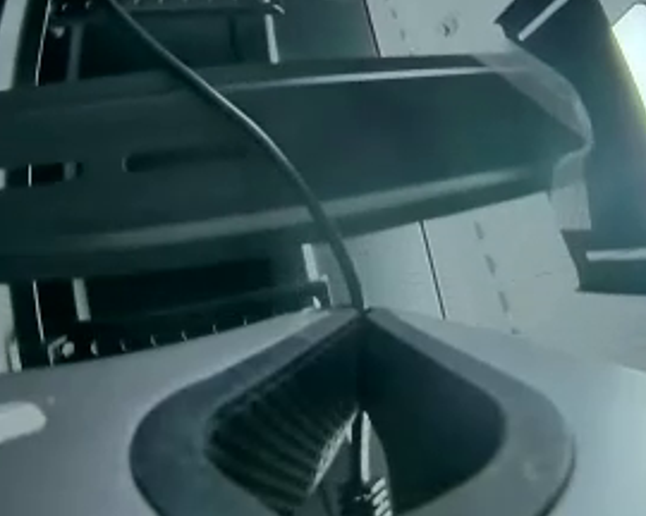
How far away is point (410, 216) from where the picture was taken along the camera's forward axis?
134mm

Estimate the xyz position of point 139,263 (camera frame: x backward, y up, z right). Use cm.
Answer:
(-11.7, -0.4, -5.9)

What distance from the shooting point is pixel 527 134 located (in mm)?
136

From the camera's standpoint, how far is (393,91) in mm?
130

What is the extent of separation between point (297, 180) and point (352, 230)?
27mm

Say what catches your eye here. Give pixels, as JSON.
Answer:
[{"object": "thin black cable", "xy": [221, 101]}]

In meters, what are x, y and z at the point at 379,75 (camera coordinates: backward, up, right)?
(-0.130, 0.073, 0.022)

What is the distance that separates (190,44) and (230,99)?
141 mm

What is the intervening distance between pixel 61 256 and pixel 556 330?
6.780ft

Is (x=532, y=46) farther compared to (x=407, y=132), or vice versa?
(x=532, y=46)

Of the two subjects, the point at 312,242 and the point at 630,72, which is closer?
the point at 312,242

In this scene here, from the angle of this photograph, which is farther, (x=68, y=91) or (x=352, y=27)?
(x=352, y=27)

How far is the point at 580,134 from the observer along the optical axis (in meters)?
0.138

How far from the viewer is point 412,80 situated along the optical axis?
13.2 centimetres

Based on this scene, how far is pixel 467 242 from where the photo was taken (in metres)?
2.291

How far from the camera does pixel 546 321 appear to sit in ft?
5.736

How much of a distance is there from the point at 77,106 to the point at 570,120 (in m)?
0.210

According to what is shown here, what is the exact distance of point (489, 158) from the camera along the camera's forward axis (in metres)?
0.133
